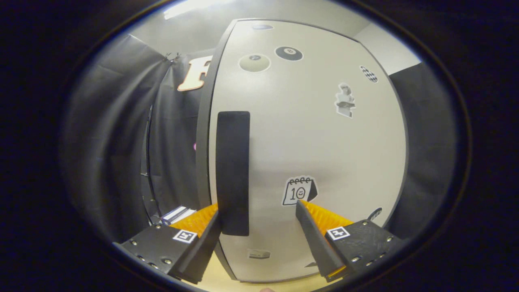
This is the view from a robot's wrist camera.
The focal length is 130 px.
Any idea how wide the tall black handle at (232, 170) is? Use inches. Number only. 1.1
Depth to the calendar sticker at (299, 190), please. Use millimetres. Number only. 144
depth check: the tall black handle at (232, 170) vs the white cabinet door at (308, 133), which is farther white cabinet door
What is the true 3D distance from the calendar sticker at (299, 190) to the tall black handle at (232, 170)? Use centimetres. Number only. 8.3
